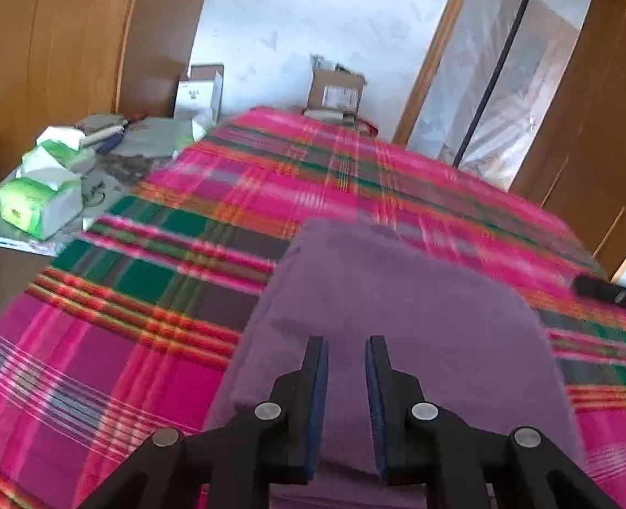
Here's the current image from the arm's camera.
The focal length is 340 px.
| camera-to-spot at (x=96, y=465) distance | 0.11 m |
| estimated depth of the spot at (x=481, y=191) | 0.60 m |
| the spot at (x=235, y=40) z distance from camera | 1.16 m |
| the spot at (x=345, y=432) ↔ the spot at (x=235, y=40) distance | 1.45 m |
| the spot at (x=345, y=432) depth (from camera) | 0.13 m |
